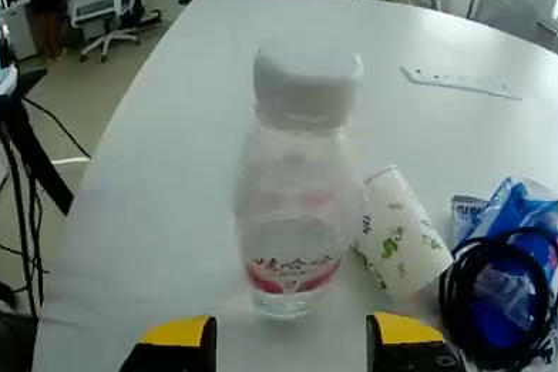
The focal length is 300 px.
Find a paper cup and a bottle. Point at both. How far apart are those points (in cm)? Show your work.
Paper cup: at (400, 235), depth ≈ 18.1 cm
Bottle: at (293, 190), depth ≈ 9.9 cm
Difference in the image plane ≈ 7.5 cm
Depth difference = 18.1 - 9.9 = 8.2 cm
Distance = √(difference in the image plane² + depth difference²) = √(7.5² + 8.2²) = 11.1 cm
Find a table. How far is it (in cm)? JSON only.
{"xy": [212, 62], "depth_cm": 44.4}
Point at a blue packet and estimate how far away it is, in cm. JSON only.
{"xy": [533, 240], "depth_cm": 21.4}
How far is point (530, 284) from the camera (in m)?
0.168
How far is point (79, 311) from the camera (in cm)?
18.0
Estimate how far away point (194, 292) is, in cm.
20.5
